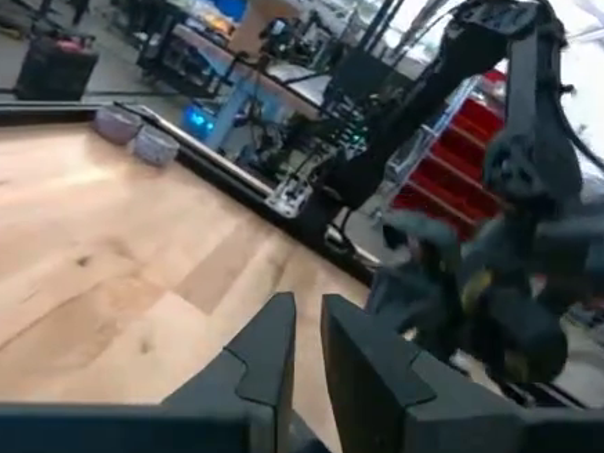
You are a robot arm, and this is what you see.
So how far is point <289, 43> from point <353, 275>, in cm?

Around 197.5 centimeters, point to point.

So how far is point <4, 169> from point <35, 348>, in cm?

Around 23.8 centimeters, point to point.

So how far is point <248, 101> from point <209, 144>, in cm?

Around 31.6 centimeters, point to point.

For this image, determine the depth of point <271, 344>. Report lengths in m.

The depth is 0.076 meters.

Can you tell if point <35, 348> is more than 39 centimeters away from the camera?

Nope.

